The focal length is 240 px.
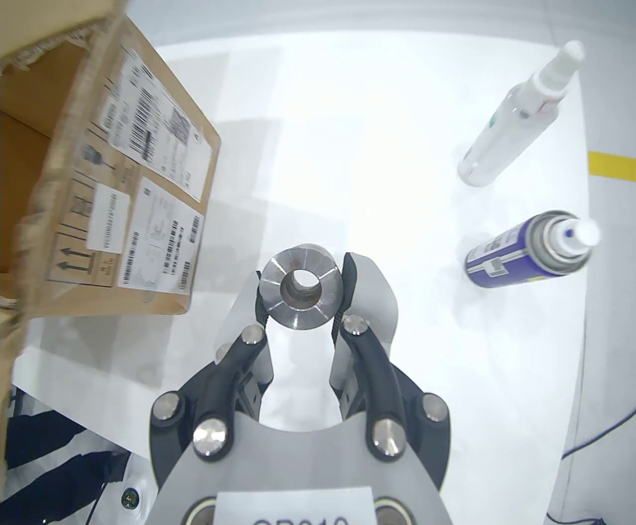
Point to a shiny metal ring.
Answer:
(301,299)

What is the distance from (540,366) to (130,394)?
440mm

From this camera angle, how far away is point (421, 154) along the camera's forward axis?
0.858 ft

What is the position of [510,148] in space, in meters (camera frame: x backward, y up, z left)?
(-0.189, 0.093, -0.162)

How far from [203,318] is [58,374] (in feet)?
0.769

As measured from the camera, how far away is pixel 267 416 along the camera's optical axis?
0.817 feet

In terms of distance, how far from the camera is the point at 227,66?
0.332 meters

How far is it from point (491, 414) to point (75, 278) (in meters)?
0.359

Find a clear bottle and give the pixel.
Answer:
(512, 124)

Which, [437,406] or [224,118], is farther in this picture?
[224,118]

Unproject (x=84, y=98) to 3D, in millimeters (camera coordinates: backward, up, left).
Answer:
(-149, 111, 156)

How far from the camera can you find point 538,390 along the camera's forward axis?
209 millimetres

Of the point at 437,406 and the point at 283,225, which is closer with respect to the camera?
the point at 437,406

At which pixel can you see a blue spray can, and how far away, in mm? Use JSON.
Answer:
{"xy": [517, 259], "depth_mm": 162}

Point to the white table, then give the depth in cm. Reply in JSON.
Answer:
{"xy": [398, 149], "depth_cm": 26.7}

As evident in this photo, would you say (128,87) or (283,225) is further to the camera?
(283,225)

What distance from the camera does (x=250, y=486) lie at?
4.8 centimetres

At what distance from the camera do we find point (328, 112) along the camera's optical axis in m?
0.290

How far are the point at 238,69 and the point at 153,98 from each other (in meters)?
0.184

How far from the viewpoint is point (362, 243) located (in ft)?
0.850

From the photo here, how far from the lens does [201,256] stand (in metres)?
0.292
